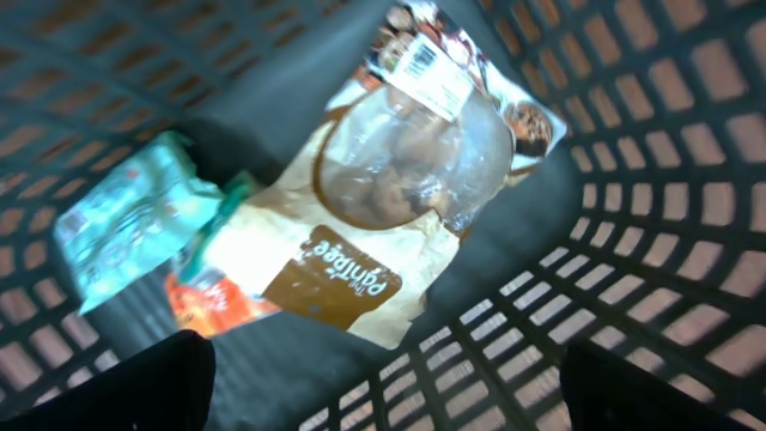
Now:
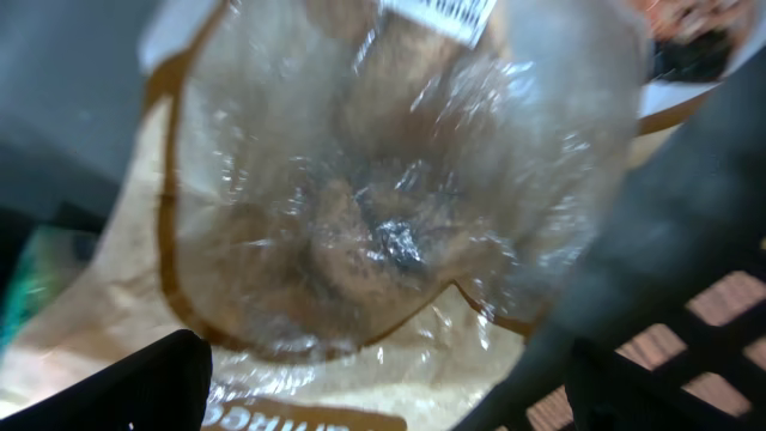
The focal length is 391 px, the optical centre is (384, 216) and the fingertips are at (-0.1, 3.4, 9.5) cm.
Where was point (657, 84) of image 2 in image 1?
[519, 155]
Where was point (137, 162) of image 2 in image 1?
[309, 143]
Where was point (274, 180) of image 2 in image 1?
[367, 159]
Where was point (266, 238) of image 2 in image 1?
[362, 178]
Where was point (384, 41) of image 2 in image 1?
[419, 115]
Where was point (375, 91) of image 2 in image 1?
[412, 132]
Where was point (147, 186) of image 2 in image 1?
[310, 153]
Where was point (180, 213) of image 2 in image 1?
[323, 166]
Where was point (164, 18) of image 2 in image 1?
[341, 94]
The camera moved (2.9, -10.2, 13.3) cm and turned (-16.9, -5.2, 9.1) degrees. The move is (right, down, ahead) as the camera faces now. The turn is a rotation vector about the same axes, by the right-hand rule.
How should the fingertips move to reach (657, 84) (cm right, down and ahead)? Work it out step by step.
In image 1: (519, 155)
Lens distortion: small
Corrected for the turn = (519, 155) rotated by (16.9, 5.2, -9.1) degrees = (554, -5)
Disparity in x = 554 - 657 = -103 px
Pixels from centre = 554 - 384 = 170 px
Depth = (focal length * move right - pixels from centre * move ahead) / disparity = (391 * 2.9 - 170 * 13.3) / (-103) = (1133.9 - 2261) / (-103) = -1127.1 / (-103) = 10.9 cm
Right of the camera = (x - centre x) * depth / focal length = (657 - 384) * 10.9 / 391 = 7.6 cm
Down from the camera = (y - centre y) * depth / focal length = (84 - 216) * 10.9 / 391 = -3.7 cm
Offset = (right, down, depth) - fingertips = (7.6, -3.7, 10.9) - (-0.1, 3.4, 9.5) = (7.7, -7.1, 1.4) cm
Between the fingers? no
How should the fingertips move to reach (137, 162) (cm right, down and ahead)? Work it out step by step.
In image 1: (309, 143)
Lens distortion: small
Corrected for the turn = (309, 143) rotated by (16.9, 5.2, -9.1) degrees = (318, 27)
Disparity in x = 318 - 137 = 181 px
Pixels from centre = 318 - 384 = -66 px
Depth = (focal length * move right - pixels from centre * move ahead) / disparity = (391 * 2.9 - (-66) * 13.3) / 181 = (1133.9 - (-877.8)) / 181 = 2011.7 / 181 = 11.1 cm
Right of the camera = (x - centre x) * depth / focal length = (137 - 384) * 11.1 / 391 = -7.0 cm
Down from the camera = (y - centre y) * depth / focal length = (162 - 216) * 11.1 / 391 = -1.5 cm
Offset = (right, down, depth) - fingertips = (-7.0, -1.5, 11.1) - (-0.1, 3.4, 9.5) = (-6.9, -4.9, 1.6) cm
Between the fingers? no
